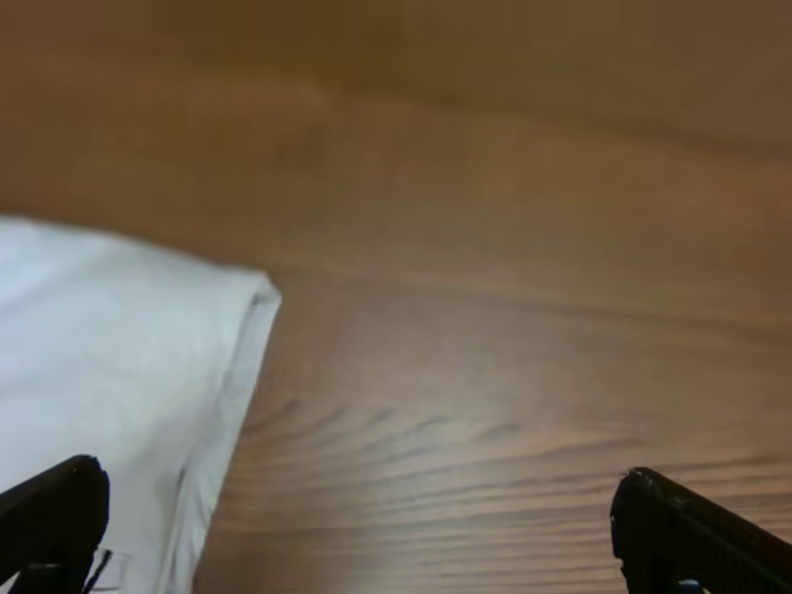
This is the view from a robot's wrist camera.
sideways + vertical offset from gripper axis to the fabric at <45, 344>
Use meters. left by 0.18, then down by 0.08
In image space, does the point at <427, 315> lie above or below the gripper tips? above
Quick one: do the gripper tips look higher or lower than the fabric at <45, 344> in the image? lower
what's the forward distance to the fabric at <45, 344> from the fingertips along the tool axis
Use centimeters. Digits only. 18
